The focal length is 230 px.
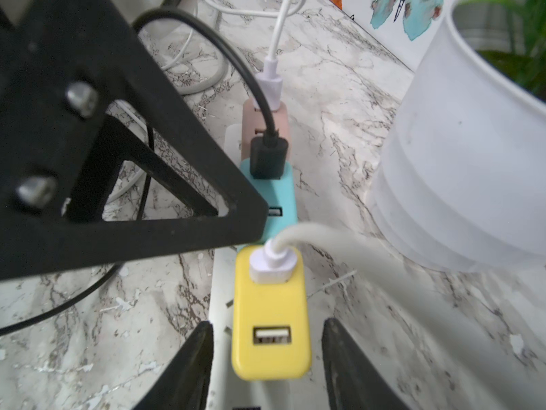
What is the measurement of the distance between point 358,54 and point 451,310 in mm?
303

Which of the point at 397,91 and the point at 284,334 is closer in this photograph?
the point at 284,334

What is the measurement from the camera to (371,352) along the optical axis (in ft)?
0.46

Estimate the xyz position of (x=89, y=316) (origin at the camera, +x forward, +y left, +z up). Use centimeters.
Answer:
(12.9, 10.7, -6.1)

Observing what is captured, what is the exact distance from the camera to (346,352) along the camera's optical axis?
7.6 cm

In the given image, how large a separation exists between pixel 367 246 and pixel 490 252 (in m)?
0.07

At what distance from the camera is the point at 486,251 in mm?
118

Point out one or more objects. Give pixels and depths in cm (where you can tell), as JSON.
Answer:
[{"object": "yellow adapter", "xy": [270, 295]}, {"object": "teal adapter", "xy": [284, 198], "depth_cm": 9.9}]

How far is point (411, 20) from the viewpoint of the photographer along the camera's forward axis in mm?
332

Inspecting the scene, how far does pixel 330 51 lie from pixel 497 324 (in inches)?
12.46

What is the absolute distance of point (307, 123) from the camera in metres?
0.23

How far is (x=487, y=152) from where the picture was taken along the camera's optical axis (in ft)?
0.30

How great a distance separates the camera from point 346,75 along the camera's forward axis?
0.946 feet

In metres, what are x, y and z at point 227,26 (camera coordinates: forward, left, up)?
(0.318, 0.065, 0.234)

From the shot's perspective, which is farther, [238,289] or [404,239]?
[404,239]

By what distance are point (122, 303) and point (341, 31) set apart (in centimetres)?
41.6

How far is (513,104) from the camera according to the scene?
7.8 centimetres

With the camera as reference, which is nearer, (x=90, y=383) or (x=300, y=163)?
(x=90, y=383)
